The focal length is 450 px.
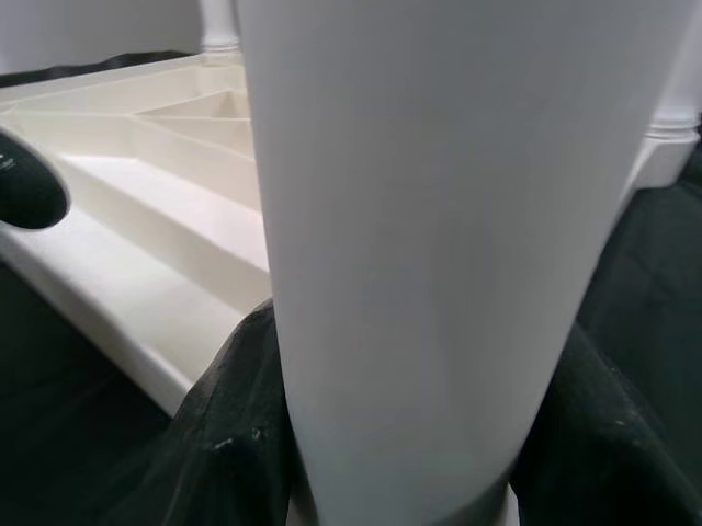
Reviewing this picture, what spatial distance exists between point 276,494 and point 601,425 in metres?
0.04

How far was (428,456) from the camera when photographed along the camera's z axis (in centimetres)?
5.6

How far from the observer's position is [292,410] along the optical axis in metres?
0.06

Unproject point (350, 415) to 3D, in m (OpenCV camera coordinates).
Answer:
(0.000, 0.020, 0.056)

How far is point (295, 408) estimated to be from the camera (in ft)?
0.20

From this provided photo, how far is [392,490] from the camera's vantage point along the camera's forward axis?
58mm

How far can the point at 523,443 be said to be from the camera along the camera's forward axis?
0.06 meters

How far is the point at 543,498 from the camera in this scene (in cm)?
5.9

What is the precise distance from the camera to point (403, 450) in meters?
0.06

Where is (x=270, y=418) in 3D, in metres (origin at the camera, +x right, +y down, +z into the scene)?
(-0.010, 0.021, 0.057)

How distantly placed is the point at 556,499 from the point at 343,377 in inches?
1.26

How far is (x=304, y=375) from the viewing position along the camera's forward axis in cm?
5.8

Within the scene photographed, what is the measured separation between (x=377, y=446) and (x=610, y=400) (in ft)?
0.10

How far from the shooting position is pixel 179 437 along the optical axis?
0.184 feet

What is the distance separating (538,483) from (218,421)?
43 mm

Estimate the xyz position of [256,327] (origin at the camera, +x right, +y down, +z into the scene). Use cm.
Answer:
(-1.5, 1.1, 6.9)
